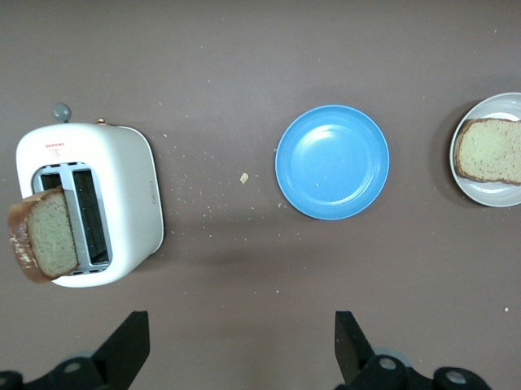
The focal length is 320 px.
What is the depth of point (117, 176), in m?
0.41
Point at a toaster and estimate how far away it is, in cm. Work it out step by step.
Location: (100, 162)
Edge pixels: (77, 124), (106, 283)
Apparent size = sqrt((106 - 77)^2 + (283 - 124)^2) = 162 px
Physical size ≈ 21.3 cm
Distance from the camera = focal length * physical size / apparent size = 320 * 21.3 / 162 = 42.1 cm
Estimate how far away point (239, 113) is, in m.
0.55
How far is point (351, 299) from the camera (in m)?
0.61
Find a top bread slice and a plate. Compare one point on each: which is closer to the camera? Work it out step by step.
Top bread slice: at (42, 240), depth ≈ 36.3 cm
Plate: at (331, 158), depth ≈ 55.7 cm
Depths: 36.3 < 55.7
Answer: top bread slice
